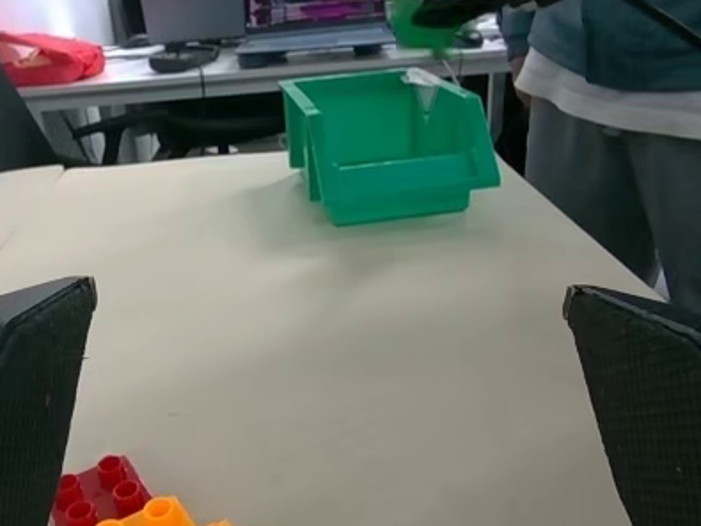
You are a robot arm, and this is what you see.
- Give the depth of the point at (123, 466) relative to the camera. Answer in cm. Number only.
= 25.2
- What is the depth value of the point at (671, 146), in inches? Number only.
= 29.8
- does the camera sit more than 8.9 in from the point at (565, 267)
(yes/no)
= yes
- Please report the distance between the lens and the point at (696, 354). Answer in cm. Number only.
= 7.5
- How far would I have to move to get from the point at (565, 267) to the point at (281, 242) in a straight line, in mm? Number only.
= 194
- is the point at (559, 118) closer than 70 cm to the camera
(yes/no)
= no
